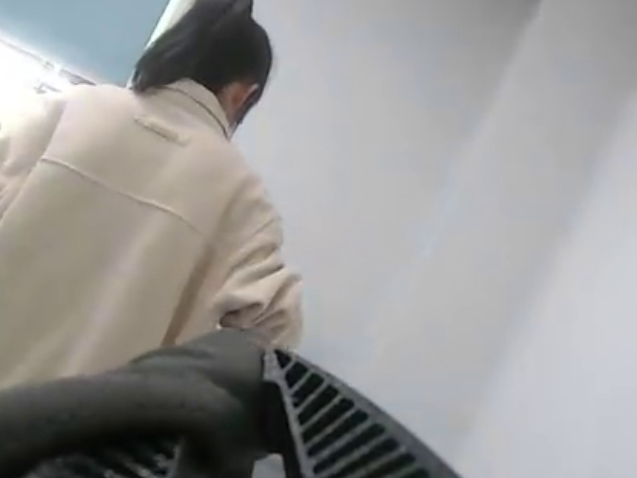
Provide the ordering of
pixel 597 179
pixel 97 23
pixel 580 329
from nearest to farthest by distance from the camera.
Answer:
pixel 580 329 < pixel 597 179 < pixel 97 23

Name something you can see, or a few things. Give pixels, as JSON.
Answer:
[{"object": "olive-grey shirt", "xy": [8, 432]}]

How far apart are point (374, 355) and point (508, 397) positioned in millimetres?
266

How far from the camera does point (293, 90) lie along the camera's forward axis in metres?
1.541

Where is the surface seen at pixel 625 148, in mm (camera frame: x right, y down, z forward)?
(571, -168, 1333)

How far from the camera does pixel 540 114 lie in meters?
1.429

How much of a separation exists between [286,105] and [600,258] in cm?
71.5

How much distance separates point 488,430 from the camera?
131.4cm

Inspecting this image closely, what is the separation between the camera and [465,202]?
1420mm

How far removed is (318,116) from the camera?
1.532 m

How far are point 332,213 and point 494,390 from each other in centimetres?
48.2

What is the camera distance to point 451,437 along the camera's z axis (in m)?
1.340

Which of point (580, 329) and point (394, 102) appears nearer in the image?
point (580, 329)

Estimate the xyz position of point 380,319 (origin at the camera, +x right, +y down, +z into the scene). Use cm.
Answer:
(12.8, 16.8, 145.9)

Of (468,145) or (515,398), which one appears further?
(468,145)

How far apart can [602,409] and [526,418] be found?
198 millimetres

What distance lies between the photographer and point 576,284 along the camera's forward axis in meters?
1.257

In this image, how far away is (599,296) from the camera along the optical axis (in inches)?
45.60
